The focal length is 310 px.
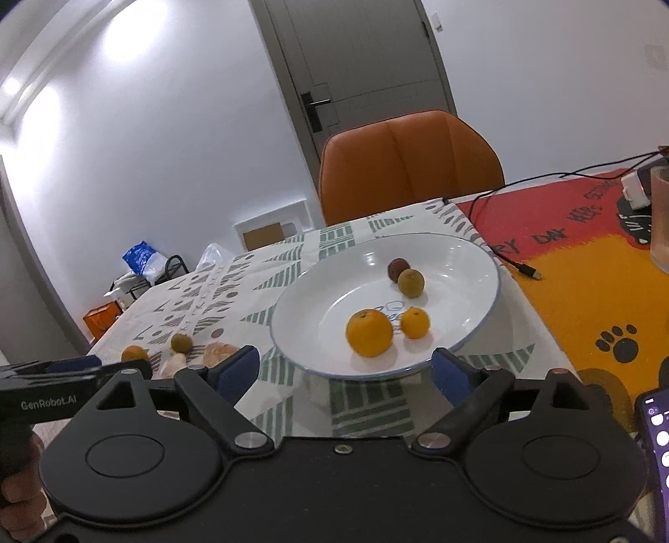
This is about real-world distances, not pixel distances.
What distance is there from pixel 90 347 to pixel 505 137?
3393mm

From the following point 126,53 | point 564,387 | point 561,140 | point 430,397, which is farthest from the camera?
point 126,53

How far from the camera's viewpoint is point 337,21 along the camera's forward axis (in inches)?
49.86

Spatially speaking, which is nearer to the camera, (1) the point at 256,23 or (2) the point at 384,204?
(2) the point at 384,204

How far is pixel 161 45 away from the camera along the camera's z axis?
4.106ft

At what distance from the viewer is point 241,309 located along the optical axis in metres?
0.38

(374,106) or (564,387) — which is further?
(374,106)

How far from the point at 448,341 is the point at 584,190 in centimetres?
43.2

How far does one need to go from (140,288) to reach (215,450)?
235.1cm

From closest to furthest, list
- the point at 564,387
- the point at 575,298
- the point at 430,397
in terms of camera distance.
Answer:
the point at 564,387 < the point at 430,397 < the point at 575,298

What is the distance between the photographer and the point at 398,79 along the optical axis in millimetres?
1426

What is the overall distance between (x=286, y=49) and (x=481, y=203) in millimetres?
1501

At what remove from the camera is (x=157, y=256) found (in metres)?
1.80

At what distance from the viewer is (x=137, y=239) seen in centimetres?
183.4

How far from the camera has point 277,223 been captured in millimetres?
1766

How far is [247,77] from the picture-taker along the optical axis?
4.614 feet

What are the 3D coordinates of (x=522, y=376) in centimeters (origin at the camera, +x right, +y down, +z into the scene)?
(12.4, 7.0, 18.3)

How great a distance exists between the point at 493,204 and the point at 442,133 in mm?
371

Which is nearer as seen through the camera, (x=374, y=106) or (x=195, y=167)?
(x=374, y=106)

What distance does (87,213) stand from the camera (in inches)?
67.54

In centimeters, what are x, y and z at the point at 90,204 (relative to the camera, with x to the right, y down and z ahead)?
(-186.0, -52.7, 168.8)

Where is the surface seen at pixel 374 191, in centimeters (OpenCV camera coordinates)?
(7.5, -21.1, 75.9)

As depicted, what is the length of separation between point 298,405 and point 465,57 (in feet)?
5.03
